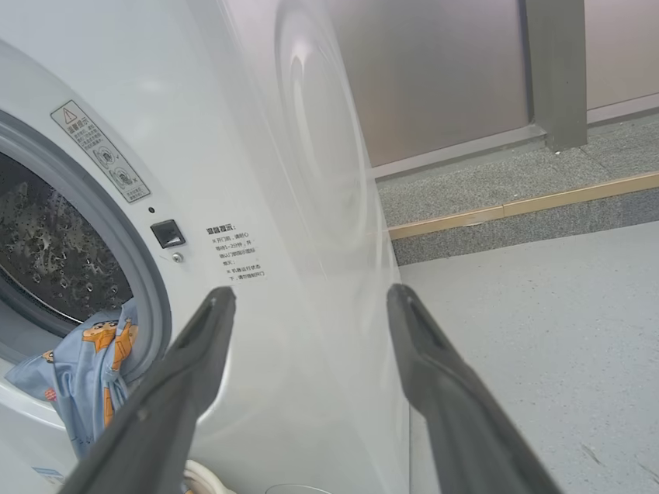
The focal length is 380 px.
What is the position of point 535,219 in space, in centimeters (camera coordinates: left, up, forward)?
(-47.5, 6.3, 90.4)

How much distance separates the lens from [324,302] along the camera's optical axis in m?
0.332

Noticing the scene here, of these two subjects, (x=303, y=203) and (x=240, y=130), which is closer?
(x=240, y=130)

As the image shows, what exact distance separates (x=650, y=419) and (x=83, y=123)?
734mm

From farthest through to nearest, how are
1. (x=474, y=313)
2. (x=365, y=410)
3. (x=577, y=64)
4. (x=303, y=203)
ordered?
(x=577, y=64)
(x=474, y=313)
(x=365, y=410)
(x=303, y=203)

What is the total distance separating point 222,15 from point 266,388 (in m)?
0.306

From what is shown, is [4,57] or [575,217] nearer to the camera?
[4,57]

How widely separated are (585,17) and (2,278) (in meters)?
1.310

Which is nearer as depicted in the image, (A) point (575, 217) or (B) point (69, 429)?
(B) point (69, 429)

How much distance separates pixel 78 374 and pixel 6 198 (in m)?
0.256

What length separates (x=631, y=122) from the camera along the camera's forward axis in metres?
1.034

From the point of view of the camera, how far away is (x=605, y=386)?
0.579 m

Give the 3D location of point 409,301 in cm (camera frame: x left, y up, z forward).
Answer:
(-2.1, -1.4, 10.3)

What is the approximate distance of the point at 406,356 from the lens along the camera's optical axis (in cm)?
9.1

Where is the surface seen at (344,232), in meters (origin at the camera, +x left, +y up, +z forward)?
(-0.016, 0.017, 0.434)

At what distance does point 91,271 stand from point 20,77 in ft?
1.062

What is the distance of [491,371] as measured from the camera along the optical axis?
26.17 inches

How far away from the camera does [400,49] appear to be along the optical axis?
1017 millimetres

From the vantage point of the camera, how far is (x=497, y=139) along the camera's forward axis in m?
1.097

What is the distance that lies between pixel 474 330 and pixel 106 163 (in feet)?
2.276

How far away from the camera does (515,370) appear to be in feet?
2.148

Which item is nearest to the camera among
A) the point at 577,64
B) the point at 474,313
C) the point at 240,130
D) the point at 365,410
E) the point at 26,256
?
the point at 240,130

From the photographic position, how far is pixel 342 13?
3.226ft
